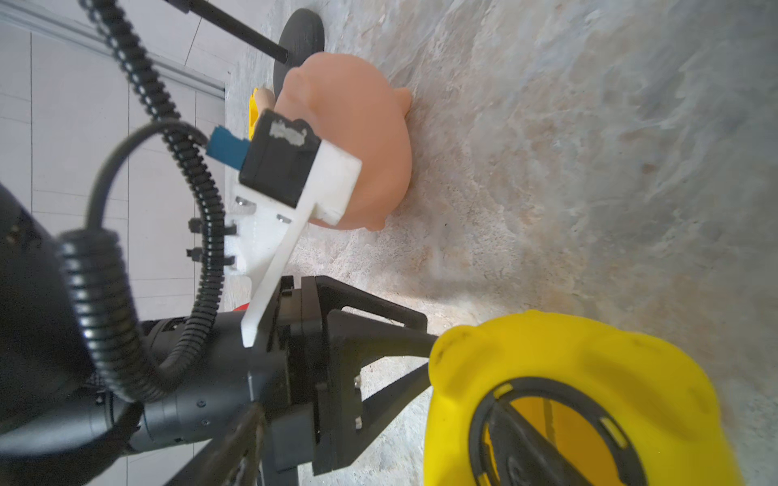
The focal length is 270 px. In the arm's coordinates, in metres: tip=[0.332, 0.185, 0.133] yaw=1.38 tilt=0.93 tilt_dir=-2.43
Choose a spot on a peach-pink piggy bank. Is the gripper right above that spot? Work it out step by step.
Peach-pink piggy bank: at (336, 92)
Going straight down, the gripper lands at: (425, 391)
Gap right in the image ≈ -0.063 m
Gap up in the image ≈ 0.149 m
Image right, in the arm's axes = (cos(yaw), sin(yaw)) = (cos(1.38), sin(1.38)) = (0.190, 0.982)
Image up, in the arm's axes = (-sin(yaw), cos(yaw)) = (-0.982, 0.190)
Move = gap right · image right + gap up · image up = -0.063 · (0.190, 0.982) + 0.149 · (-0.982, 0.190) = (-0.158, -0.034) m
Goal = tip + move = (0.332, 0.185) + (-0.158, -0.034) = (0.174, 0.151) m
Distance to move = √((-0.158)² + (-0.034)²) = 0.162 m
Lined up (within 0.02 m)? 0.162 ≥ 0.02, so no
